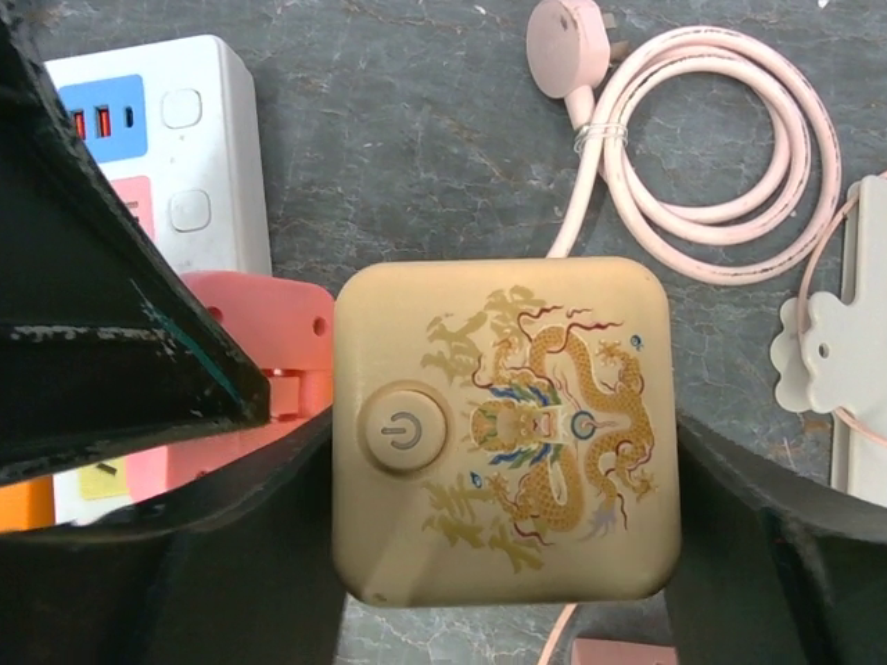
[request] Check whether the width of the beige cube is under 0.04 meters. True or false?
[reply] False.
